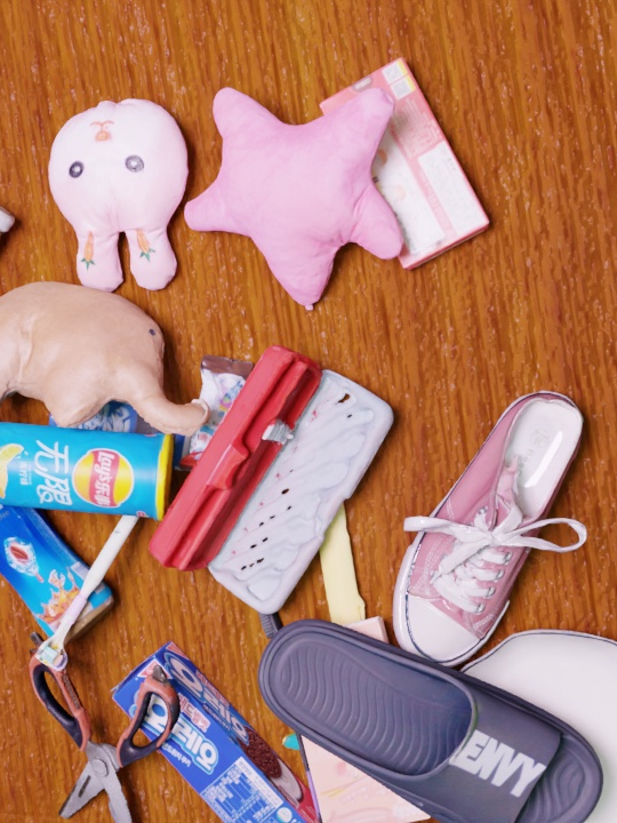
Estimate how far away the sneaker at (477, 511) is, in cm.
80.2
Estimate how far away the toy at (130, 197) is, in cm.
88.1
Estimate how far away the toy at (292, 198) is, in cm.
83.3
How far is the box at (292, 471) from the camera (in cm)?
83.1
